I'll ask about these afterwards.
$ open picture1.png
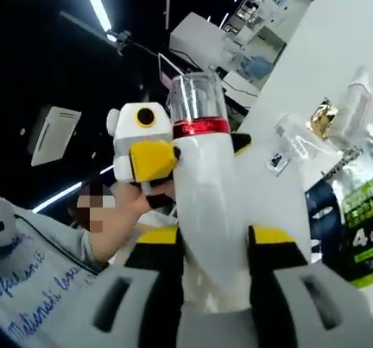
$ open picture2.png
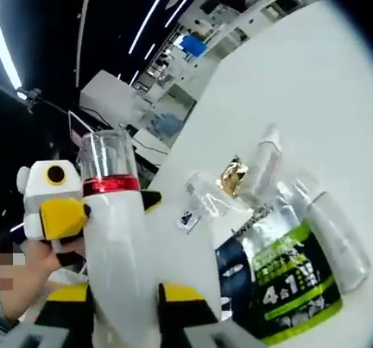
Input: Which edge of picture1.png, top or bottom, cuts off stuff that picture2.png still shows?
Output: top
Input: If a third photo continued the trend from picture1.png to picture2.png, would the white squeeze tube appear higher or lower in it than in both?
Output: lower
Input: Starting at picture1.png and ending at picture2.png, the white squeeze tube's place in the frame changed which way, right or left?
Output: left
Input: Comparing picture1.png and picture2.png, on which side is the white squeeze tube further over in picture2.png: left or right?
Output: left
